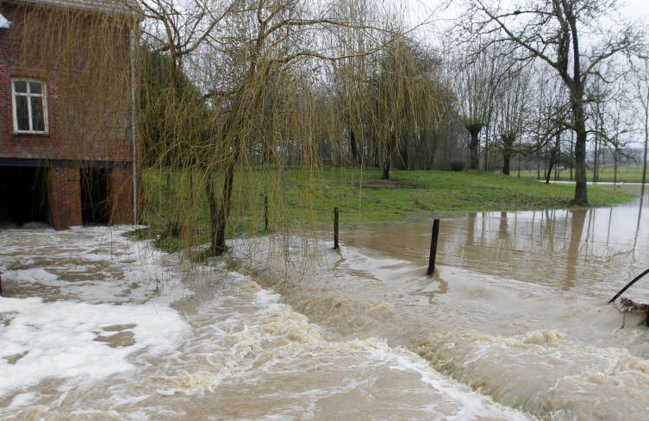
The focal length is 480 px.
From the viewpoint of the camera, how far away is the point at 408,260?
10.2m

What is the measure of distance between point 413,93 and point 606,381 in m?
4.04

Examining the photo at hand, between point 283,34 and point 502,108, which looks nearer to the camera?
point 283,34

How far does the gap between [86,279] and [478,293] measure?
23.3 feet

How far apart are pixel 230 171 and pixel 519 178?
3814cm

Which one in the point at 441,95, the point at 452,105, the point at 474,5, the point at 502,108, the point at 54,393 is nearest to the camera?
the point at 54,393

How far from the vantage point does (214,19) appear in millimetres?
7435

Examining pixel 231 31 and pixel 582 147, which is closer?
pixel 231 31

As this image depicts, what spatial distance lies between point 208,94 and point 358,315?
3.95 meters

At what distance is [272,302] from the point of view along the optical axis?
26.1ft

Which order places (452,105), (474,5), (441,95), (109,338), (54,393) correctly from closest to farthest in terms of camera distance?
(54,393) < (109,338) < (441,95) < (452,105) < (474,5)

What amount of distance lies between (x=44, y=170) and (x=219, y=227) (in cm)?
969

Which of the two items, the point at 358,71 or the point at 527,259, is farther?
the point at 527,259

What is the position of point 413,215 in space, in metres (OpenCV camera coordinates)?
(3.61, 0.20, 20.07)

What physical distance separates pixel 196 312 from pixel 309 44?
427cm

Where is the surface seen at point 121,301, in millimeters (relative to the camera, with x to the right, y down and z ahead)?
(-3339, 1492, 7735)

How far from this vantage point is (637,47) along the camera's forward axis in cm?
2193

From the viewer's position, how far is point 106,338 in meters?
6.04

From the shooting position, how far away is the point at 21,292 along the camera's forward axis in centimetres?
794

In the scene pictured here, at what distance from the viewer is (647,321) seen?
596 centimetres

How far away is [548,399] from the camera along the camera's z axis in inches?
177

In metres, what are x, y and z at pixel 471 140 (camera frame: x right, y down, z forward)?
(11.58, -5.52, 39.21)

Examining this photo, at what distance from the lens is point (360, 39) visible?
262 inches
